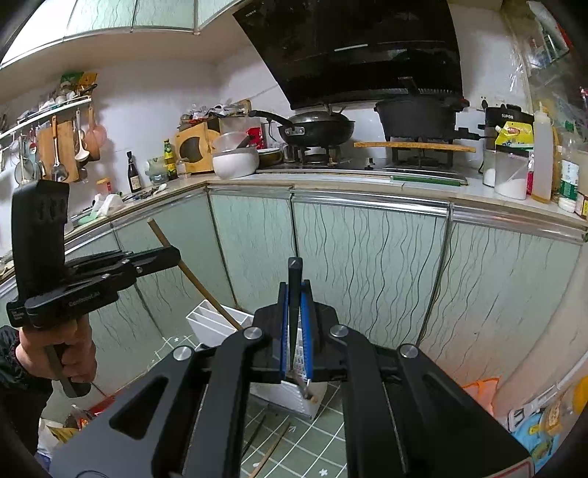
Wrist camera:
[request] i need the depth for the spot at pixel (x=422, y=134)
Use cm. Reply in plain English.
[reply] From the viewpoint of this photo, the spot at pixel (x=422, y=134) is 56.0 centimeters away.
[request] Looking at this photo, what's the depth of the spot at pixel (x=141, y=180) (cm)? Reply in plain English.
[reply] The z-distance from the camera to the spot at pixel (x=141, y=180) is 112.8 centimeters.
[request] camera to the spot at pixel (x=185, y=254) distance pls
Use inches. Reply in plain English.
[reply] The spot at pixel (x=185, y=254) appears at a camera distance of 35.6 inches.
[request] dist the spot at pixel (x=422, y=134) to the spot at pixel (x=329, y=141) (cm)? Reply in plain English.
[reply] The distance from the spot at pixel (x=422, y=134) to the spot at pixel (x=329, y=141) is 36.5 centimeters.
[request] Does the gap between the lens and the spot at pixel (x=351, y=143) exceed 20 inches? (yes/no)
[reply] yes
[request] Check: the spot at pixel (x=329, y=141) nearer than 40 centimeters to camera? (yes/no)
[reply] no
